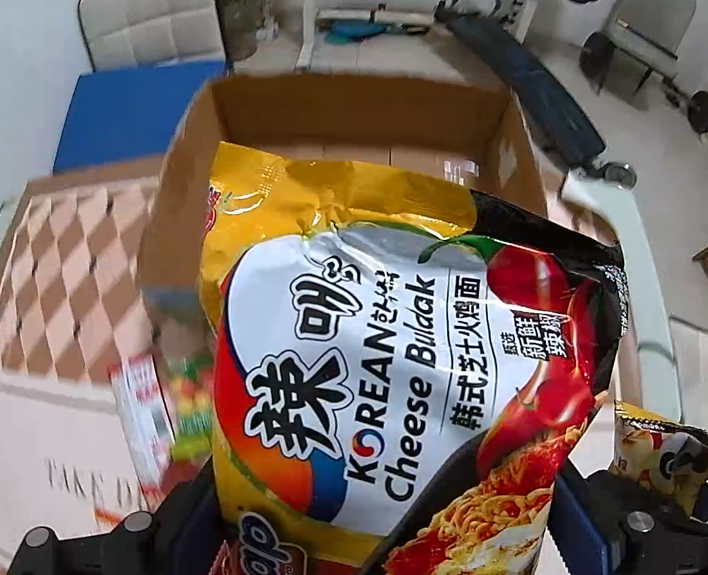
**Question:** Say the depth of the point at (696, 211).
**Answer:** 54.2 in or so.

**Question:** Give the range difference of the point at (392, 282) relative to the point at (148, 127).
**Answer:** Just about -27.2 in.

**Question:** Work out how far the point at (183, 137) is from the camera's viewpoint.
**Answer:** It's 13.0 in away.

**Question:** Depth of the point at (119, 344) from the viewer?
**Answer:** 14.5 in, roughly.

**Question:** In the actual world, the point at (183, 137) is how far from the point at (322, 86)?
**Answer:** It's about 5.8 in.

